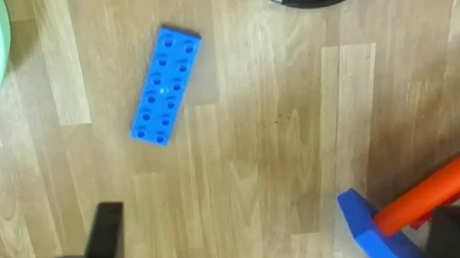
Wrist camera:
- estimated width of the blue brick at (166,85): 33 mm
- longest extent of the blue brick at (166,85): 98 mm
